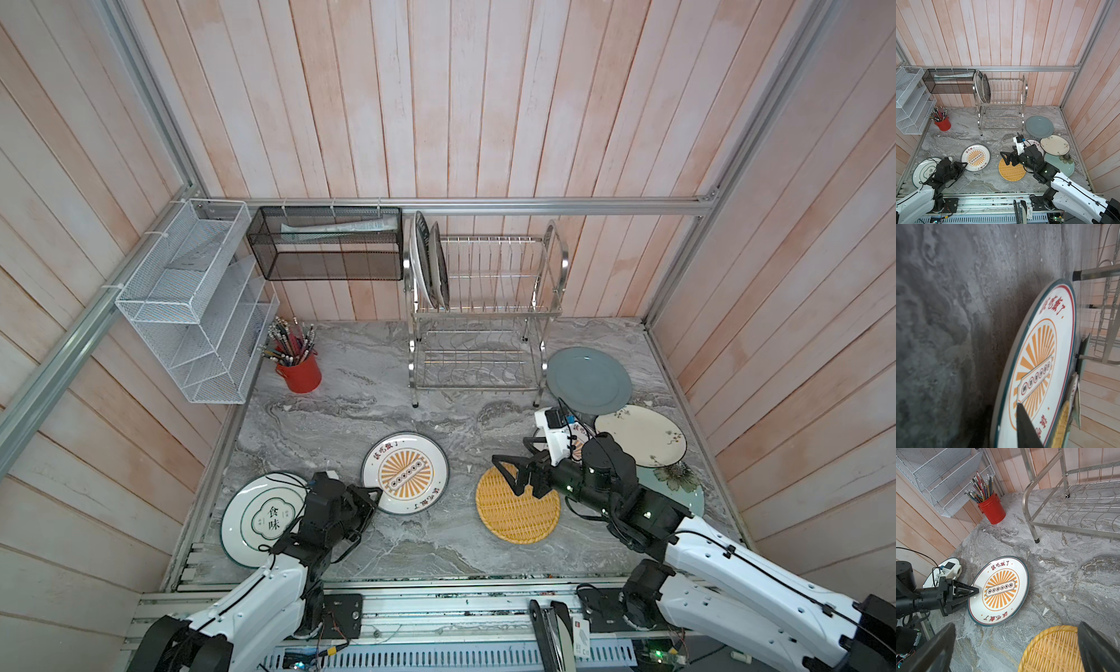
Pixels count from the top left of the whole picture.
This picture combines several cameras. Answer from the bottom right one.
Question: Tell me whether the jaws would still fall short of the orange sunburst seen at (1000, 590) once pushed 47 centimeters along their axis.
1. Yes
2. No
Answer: 2. No

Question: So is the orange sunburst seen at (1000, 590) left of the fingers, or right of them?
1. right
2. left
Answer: 2. left

